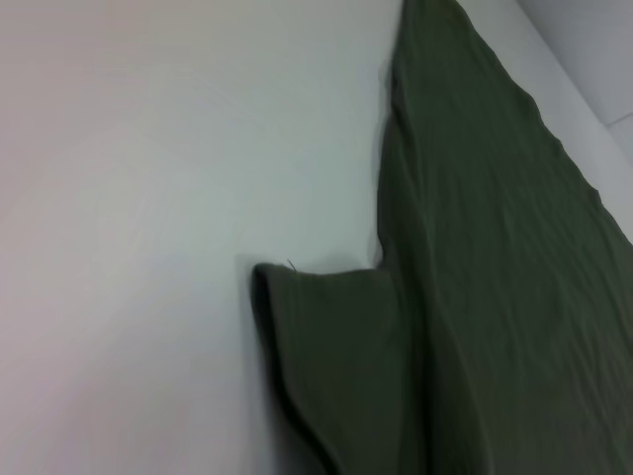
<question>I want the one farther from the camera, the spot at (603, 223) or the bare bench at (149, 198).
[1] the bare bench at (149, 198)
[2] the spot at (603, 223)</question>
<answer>2</answer>
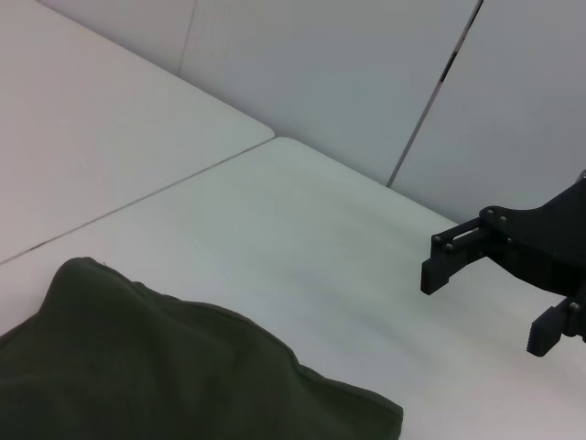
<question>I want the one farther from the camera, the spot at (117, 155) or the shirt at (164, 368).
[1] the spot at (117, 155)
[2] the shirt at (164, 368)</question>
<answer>1</answer>
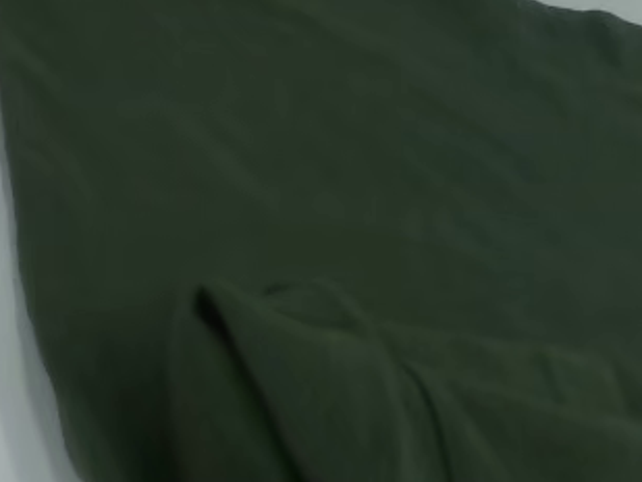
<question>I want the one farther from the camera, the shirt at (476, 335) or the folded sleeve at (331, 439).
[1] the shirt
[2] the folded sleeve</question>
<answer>1</answer>
